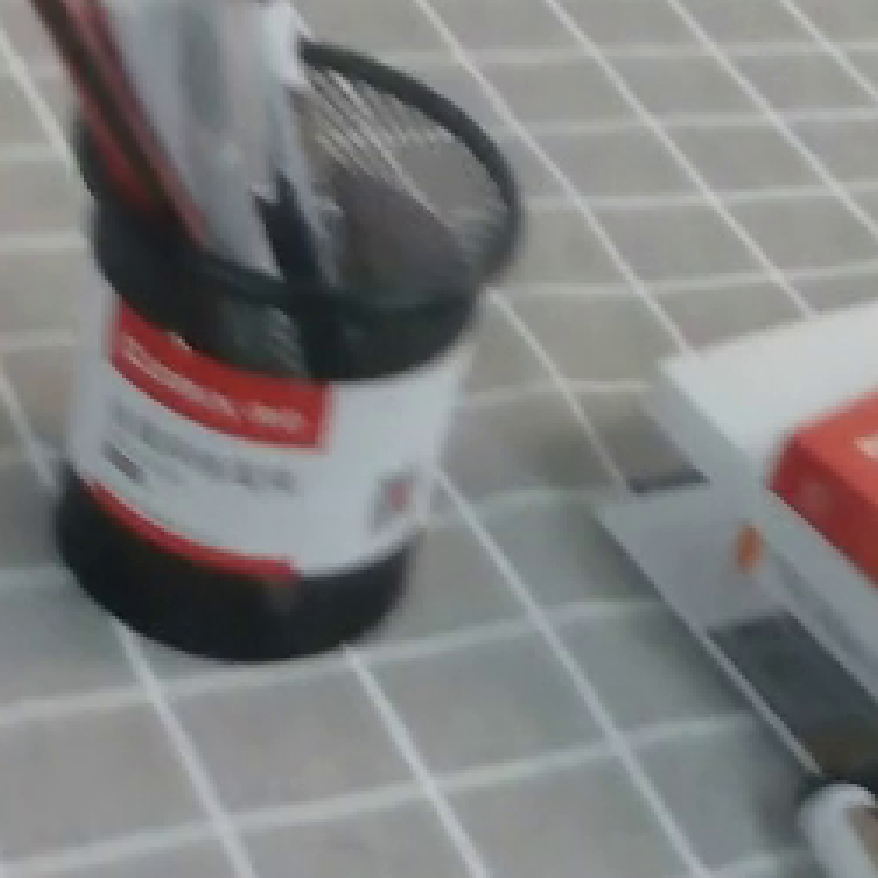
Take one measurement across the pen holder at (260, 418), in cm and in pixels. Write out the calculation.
Actual span ≈ 13.5 cm
Opposite edges: (170, 645), (361, 56)
Span in pixels = √((361 - 170)² + (645 - 56)²) = 619 px
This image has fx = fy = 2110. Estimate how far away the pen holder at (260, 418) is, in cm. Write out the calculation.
Depth = focal length × actual span / span in pixels = 2110 × 13.5 / 619 = 46.0 cm
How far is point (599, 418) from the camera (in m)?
0.559
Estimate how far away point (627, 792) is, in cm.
46.8
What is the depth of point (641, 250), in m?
0.617
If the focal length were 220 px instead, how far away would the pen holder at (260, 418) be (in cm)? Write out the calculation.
Depth = focal length × actual span / span in pixels = 220 × 13.5 / 619 = 4.8 cm
